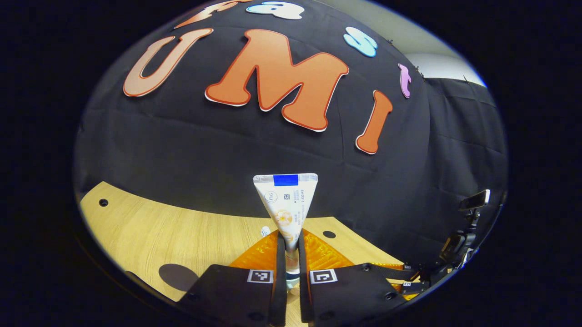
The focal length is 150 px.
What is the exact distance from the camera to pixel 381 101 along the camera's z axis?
455 mm

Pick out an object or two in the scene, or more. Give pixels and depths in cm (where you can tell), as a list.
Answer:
- toothpaste tube (285, 204): 11.1 cm
- coaster (178, 277)

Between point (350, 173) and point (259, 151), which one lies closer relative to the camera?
point (259, 151)

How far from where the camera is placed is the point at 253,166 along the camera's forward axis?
0.40 m

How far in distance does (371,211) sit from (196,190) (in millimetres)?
801

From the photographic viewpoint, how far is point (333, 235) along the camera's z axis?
0.50 m

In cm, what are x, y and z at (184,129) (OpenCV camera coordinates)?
(-28.7, -11.4, 30.4)

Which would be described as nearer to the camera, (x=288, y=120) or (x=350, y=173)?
(x=288, y=120)

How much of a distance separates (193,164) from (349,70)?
607 millimetres

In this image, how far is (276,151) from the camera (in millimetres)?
403

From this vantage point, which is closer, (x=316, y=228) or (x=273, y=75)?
(x=273, y=75)

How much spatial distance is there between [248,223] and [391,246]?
0.96 m

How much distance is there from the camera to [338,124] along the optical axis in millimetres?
437

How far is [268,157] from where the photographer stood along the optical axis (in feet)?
1.33

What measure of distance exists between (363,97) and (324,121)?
0.20 metres

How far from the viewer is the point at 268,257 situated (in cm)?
8.6

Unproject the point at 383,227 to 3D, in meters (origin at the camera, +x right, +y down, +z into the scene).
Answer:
(0.603, 0.447, 0.722)

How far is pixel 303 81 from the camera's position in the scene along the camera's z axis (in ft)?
1.15
